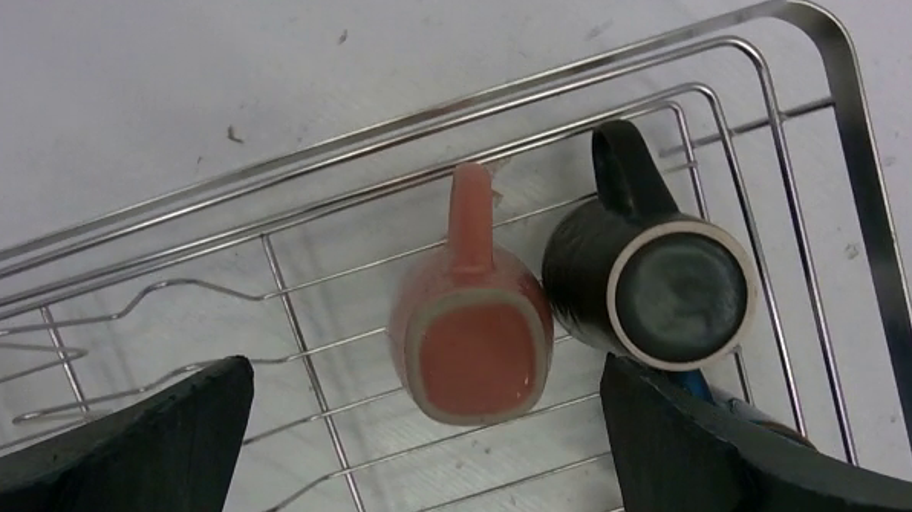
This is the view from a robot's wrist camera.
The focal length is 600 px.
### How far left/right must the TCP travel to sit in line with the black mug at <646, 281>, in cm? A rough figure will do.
7 cm right

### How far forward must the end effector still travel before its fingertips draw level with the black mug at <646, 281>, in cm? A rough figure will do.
5 cm

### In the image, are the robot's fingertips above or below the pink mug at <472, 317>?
Below

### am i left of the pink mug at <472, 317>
Yes

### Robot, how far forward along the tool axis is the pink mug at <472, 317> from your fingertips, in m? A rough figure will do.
0.04 m

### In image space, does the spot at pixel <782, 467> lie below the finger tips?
Yes

